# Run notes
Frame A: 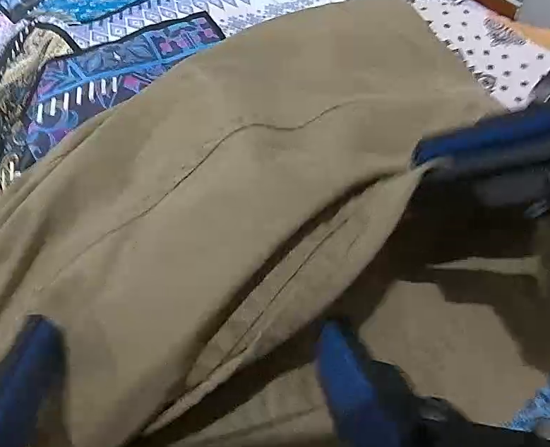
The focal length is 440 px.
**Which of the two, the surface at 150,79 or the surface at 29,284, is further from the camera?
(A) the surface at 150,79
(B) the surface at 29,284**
A

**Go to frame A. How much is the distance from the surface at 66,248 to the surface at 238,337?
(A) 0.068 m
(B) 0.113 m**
A

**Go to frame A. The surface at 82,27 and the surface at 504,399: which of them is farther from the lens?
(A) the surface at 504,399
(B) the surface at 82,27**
B

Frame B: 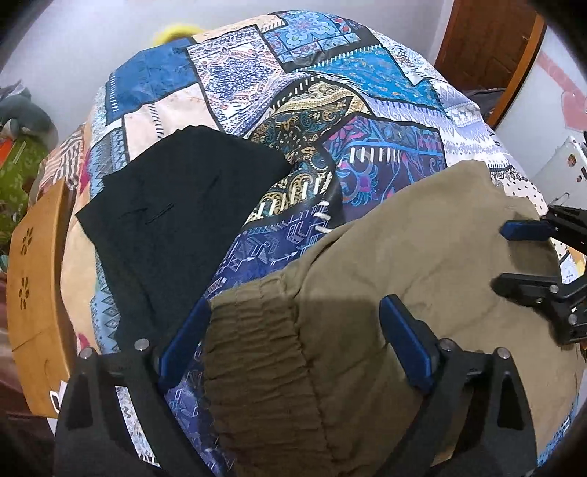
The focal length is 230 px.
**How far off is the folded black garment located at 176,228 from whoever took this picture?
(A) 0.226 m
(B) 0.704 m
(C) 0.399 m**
A

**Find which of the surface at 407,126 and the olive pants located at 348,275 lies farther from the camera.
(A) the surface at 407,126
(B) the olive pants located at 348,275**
A

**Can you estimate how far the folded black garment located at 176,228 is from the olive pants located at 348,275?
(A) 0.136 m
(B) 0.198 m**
B

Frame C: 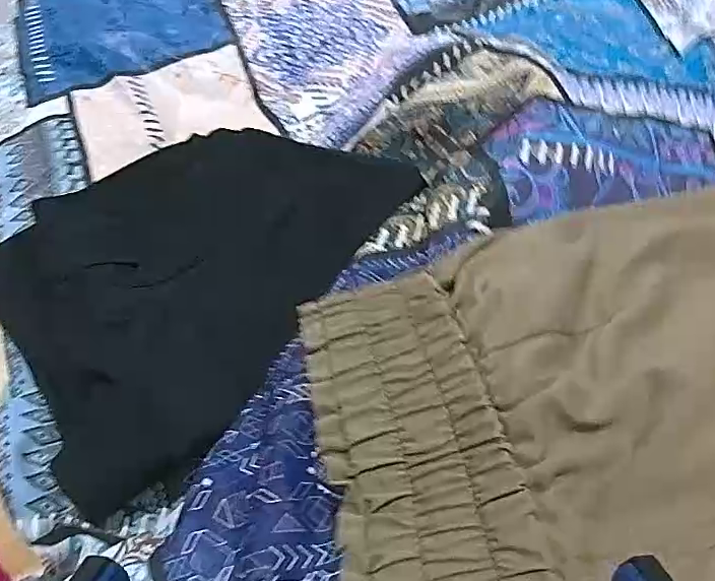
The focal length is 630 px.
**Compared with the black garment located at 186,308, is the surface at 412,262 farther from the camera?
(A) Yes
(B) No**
B

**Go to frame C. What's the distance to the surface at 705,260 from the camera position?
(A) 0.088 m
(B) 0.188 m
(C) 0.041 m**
B

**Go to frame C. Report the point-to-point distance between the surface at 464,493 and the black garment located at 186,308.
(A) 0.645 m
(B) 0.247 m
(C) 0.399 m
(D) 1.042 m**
B

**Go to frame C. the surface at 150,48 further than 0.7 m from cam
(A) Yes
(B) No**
B

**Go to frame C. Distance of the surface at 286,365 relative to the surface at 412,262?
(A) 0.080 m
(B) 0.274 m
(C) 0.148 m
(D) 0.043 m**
A

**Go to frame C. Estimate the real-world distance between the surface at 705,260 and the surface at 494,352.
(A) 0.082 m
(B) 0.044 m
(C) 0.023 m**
A

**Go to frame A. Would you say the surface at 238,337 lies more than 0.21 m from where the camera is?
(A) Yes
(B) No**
B

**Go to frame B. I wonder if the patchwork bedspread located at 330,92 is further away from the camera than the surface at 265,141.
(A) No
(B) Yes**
A

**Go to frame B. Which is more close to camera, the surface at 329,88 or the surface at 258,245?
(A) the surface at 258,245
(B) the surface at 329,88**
A

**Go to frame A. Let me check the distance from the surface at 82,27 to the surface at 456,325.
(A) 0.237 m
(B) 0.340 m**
B

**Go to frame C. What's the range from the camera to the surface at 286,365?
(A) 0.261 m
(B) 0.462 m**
A

